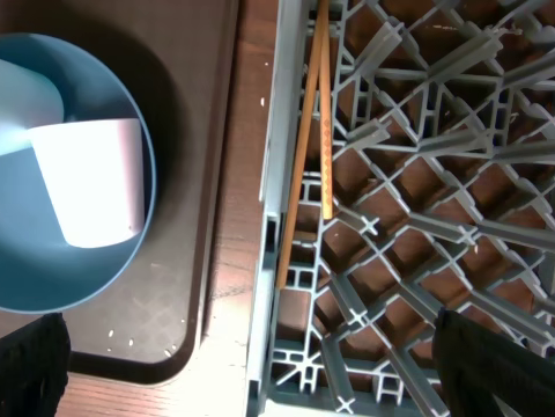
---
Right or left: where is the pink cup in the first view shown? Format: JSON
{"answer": "left"}
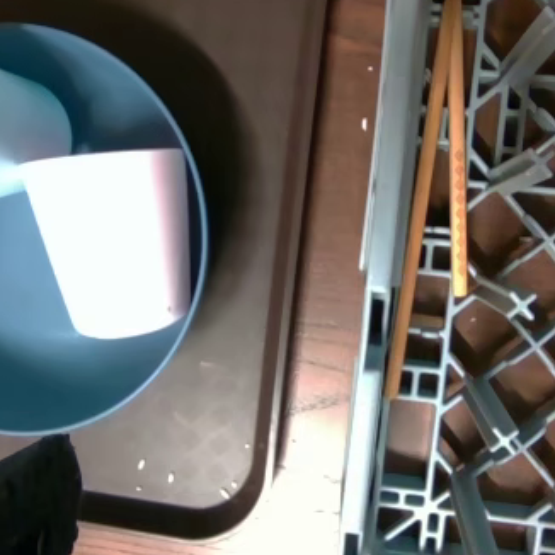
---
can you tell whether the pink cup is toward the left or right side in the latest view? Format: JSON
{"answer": "left"}
